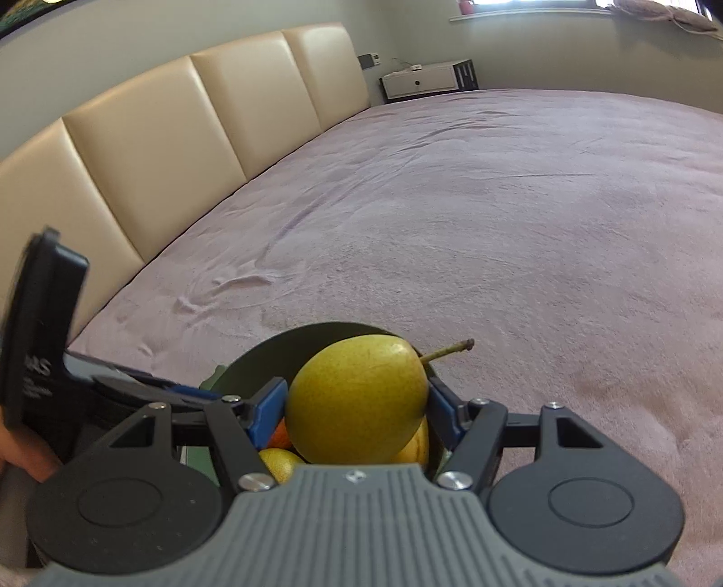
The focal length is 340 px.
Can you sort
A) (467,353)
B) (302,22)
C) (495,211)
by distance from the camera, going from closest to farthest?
(467,353) → (495,211) → (302,22)

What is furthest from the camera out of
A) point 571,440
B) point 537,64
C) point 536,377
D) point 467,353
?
point 537,64

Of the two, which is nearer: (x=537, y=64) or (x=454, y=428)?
(x=454, y=428)

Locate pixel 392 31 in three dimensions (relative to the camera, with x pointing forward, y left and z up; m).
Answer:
(1.736, -0.238, 1.853)

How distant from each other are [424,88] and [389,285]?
1.729 meters

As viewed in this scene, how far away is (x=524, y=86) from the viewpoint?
1.585m

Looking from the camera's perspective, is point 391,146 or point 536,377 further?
point 391,146

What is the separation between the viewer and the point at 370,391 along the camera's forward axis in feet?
0.378

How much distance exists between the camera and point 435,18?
1544 millimetres

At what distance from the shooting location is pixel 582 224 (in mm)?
384

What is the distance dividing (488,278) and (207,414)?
34.9 centimetres

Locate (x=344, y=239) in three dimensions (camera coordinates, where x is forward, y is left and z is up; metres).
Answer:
(0.547, 0.022, 0.105)

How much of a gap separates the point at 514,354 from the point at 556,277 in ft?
0.397

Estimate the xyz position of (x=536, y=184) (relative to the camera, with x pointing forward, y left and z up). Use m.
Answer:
(0.495, -0.306, 0.204)

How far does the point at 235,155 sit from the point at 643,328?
1.172 meters

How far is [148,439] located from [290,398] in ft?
0.198

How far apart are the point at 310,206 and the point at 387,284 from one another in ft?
1.210

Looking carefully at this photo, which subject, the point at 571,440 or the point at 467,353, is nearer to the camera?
the point at 571,440

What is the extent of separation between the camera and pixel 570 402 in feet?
0.763

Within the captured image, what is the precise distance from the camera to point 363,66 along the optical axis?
1620mm

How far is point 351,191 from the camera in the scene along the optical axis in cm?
70.6

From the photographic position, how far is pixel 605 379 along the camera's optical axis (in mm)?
228

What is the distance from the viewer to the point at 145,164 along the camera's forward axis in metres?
0.776
